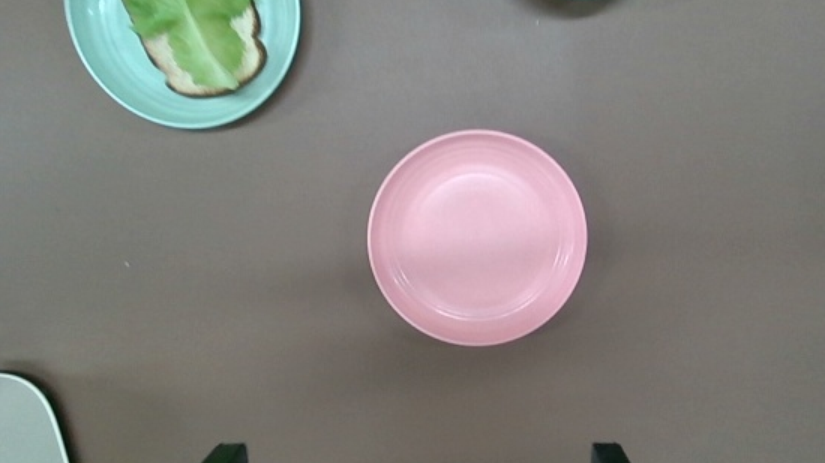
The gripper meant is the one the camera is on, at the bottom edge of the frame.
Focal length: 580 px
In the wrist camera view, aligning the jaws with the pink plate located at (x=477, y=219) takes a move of 1 in to the right and 2 in up.
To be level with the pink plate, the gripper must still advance 15 in.
